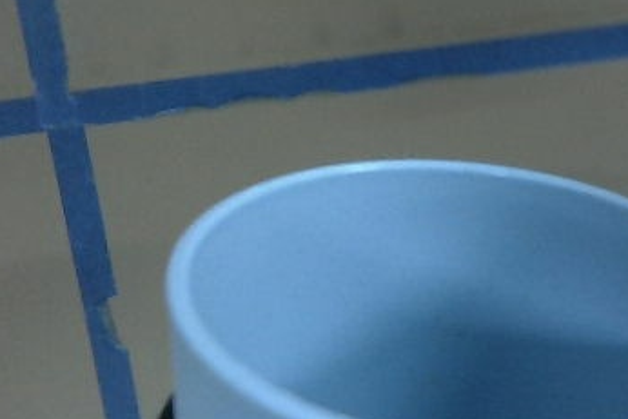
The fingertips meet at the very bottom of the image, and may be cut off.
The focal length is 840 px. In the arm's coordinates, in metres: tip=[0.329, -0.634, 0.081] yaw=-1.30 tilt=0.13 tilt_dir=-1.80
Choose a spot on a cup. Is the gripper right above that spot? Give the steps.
Cup: at (434, 352)
Where the gripper would land: (371, 263)
Error right in the image ≈ -0.003 m
Error up in the image ≈ 0.024 m (as if seen from straight overhead; perspective puts the point's pixel below the landing spot)
Image right, in the arm's axes = (cos(yaw), sin(yaw)) = (cos(-1.30), sin(-1.30)) = (0.267, -0.964)
Image up, in the arm's axes = (-sin(yaw), cos(yaw)) = (0.964, 0.267)
Move = error right · image right + error up · image up = -0.003 · (0.267, -0.964) + 0.024 · (0.964, 0.267) = (0.022, 0.009) m
Target = tip + move = (0.329, -0.634) + (0.022, 0.009) = (0.351, -0.625) m
Length of the move = √(0.022² + 0.009²) = 0.024 m
Lined up (within 0.02 m)? 0.024 ≥ 0.02, so no
